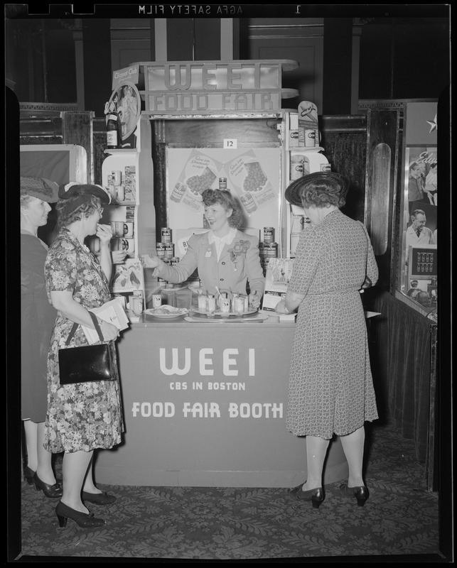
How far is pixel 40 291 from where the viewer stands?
346cm

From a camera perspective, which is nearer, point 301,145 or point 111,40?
point 301,145

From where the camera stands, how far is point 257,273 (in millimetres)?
4199

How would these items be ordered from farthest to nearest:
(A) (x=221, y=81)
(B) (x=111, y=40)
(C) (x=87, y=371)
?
(B) (x=111, y=40), (A) (x=221, y=81), (C) (x=87, y=371)

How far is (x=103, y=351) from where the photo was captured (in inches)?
121

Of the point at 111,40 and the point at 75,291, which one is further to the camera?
the point at 111,40

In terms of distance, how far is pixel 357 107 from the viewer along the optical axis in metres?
6.44

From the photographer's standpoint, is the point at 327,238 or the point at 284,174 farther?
the point at 284,174

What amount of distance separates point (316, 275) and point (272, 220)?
8.76 ft

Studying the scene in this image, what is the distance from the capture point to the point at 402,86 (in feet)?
20.8

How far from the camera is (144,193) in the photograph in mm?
4297

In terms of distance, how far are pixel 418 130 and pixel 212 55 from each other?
1630mm

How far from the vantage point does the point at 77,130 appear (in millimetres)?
5168

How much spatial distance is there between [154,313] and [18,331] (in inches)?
35.1

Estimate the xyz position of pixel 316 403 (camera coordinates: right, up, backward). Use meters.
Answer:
(0.47, -0.64, -3.27)

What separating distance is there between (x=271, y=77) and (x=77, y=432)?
2582mm

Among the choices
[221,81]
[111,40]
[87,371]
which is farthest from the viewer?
[111,40]

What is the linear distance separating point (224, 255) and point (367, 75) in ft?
13.3

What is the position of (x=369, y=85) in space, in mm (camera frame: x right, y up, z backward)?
(1676, 2354, -7223)

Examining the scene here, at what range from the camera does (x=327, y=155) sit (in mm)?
6398

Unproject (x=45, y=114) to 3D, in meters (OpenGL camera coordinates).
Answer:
(-1.60, 1.48, -5.33)

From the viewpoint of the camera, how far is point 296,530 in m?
3.19

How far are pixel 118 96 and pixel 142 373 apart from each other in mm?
1946
